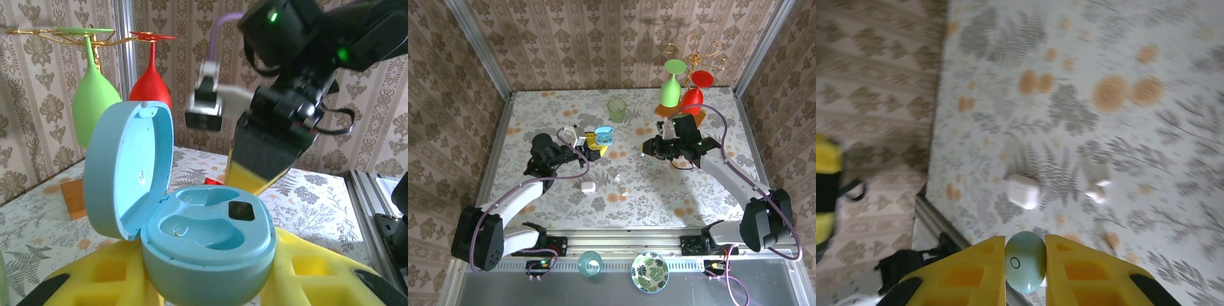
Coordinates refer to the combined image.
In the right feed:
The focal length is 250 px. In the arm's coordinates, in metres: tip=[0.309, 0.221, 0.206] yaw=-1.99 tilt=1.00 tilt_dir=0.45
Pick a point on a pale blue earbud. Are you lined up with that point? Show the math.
Pale blue earbud: pixel (1025, 263)
Where the gripper would land if lowered vertically: (1190, 209)
Gap right in the image: about 0.007 m (measured in the arm's xy plane; from this camera angle, the point appears left of the landing spot)
Gap up in the image: about -0.003 m
Image right, in the arm's axes = (cos(yaw), sin(yaw)) = (cos(-1.99), sin(-1.99)) = (-0.407, -0.913)
Image up, in the arm's axes = (-sin(yaw), cos(yaw)) = (0.913, -0.407)
Move = gap right * image right + gap up * image up = 0.007 * (-0.407, -0.913) + (-0.003) * (0.913, -0.407) = (-0.006, -0.005) m
New position = tip + move = (0.309, 0.221) + (-0.006, -0.005) = (0.303, 0.216) m
Distance to move = sqrt((-0.006)^2 + (-0.005)^2) = 0.008 m
Lined up (within 0.02 m)? 0.008 < 0.02, so yes
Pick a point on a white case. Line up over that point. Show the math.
White case: pixel (1023, 190)
Where the gripper would land if lowered vertically: (1190, 209)
Gap right in the image: about -0.200 m
Gap up in the image: about 0.016 m
Image right, in the arm's axes = (cos(yaw), sin(yaw)) = (cos(-1.99), sin(-1.99)) = (-0.407, -0.913)
Image up, in the arm's axes = (-sin(yaw), cos(yaw)) = (0.913, -0.407)
Move = gap right * image right + gap up * image up = -0.200 * (-0.407, -0.913) + 0.016 * (0.913, -0.407) = (0.096, 0.176) m
New position = tip + move = (0.309, 0.221) + (0.096, 0.176) = (0.405, 0.397) m
Distance to move = sqrt(0.096^2 + 0.176^2) = 0.200 m
Already lined up (within 0.02 m)? 0.200 >= 0.02, so no
